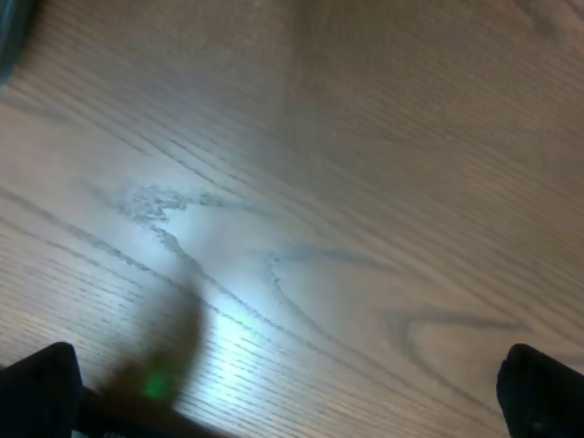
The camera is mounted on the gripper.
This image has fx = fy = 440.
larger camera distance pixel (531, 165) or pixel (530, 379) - Pixel (531, 165).
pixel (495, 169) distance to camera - 305 mm.
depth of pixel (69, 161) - 293 mm.
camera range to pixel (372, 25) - 274 mm.
